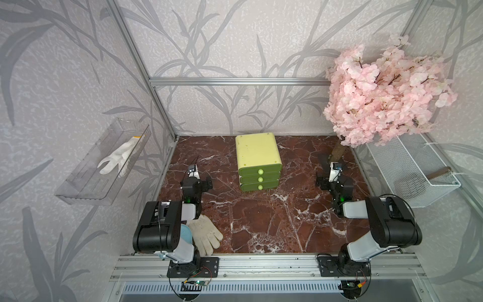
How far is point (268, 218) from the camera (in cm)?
88.4
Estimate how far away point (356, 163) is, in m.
1.110
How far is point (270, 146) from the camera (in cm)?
88.7
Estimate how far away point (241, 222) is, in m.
0.871
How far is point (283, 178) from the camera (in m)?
1.028
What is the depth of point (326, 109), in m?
0.749
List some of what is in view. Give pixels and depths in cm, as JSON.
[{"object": "white wire basket", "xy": [411, 167], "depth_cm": 64.5}, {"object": "brush in basket", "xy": [408, 188], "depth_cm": 87.2}, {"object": "pink cherry blossom tree", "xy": [373, 99], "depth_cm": 68.1}]
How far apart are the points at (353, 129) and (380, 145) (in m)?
0.180
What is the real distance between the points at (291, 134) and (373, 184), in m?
0.562
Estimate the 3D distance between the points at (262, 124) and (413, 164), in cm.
79.0
